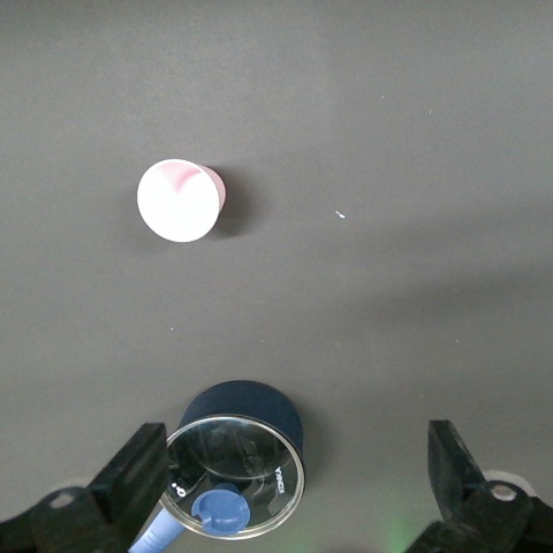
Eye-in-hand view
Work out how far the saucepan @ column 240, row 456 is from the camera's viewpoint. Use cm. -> I'd say 52.6 centimetres.
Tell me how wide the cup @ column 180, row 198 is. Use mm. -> Maybe 77 millimetres.
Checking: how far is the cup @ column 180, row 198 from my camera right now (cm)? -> Estimated at 42.4 centimetres.
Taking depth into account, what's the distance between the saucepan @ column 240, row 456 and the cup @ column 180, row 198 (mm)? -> Roughly 306 millimetres.
